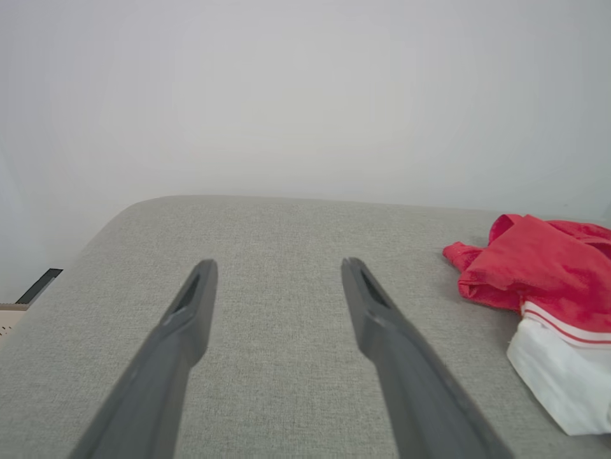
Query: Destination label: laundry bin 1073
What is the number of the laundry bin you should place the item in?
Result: 1073
Query: Quick check: how far is point (186, 357) from the garment at (575, 306)? Report lengths in inches.
Result: approximately 12.6 inches
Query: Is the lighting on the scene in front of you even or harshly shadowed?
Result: Soft and even
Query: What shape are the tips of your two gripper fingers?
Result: Narrow and rounded
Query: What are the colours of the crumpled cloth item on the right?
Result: Red and white
